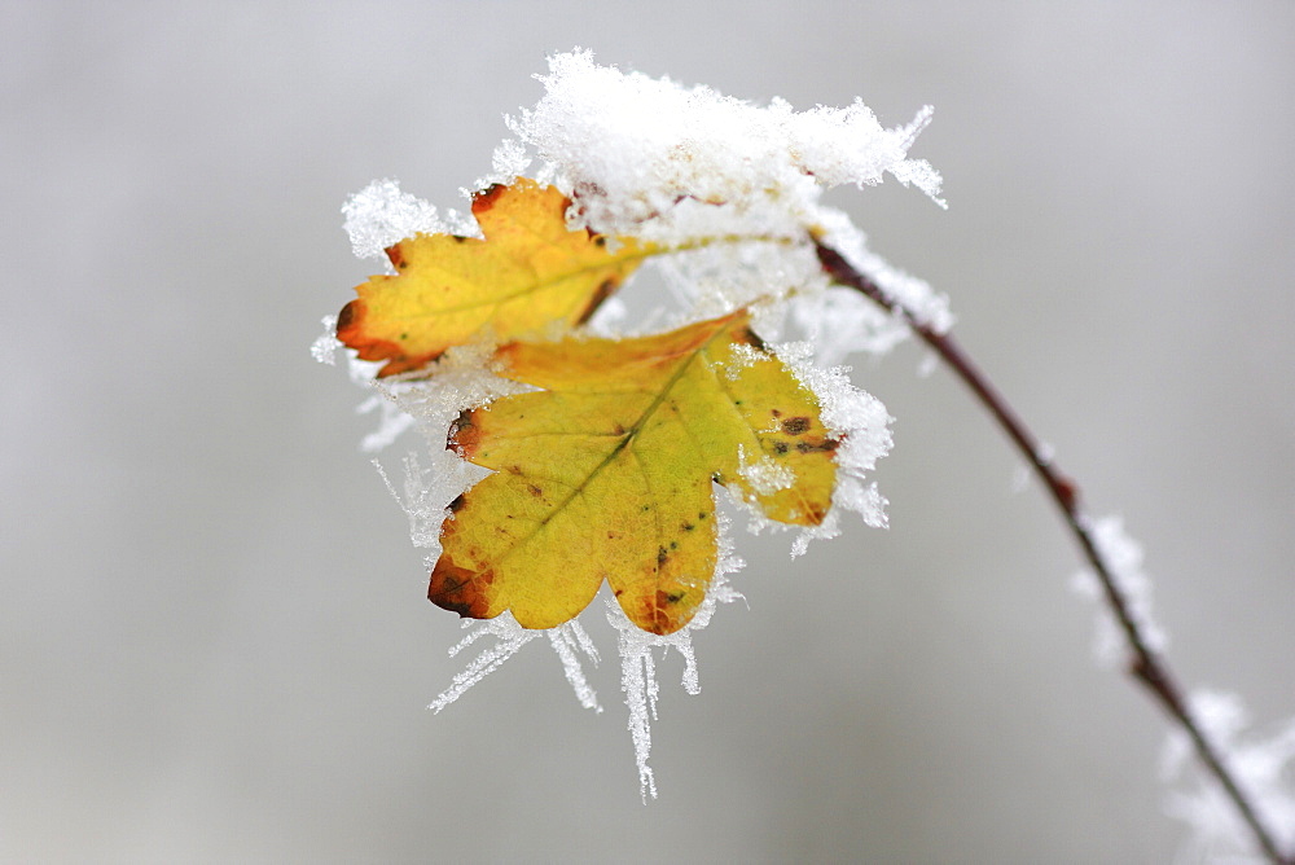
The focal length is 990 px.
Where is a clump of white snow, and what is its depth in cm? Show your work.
Position in the image: (703, 152)
Edge pixels: (517, 136), (936, 175)
Size in the image = sqrt((936 - 517)**2 + (175 - 136)**2) = 421 px
Physical size ~ 3.5 cm
Depth = focal length * physical size / size in the image = 990 * 3.5 / 421 = 8.2 cm
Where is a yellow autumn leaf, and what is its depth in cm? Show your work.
Position in the image: (627, 474)
Edge pixels: (433, 571), (806, 389)
Size in the image = sqrt((806 - 433)**2 + (571 - 389)**2) = 415 px
Physical size ~ 3.6 cm
Depth = focal length * physical size / size in the image = 990 * 3.6 / 415 = 8.6 cm
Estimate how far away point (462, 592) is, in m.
0.086
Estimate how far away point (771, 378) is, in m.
0.085
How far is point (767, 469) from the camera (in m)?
0.087
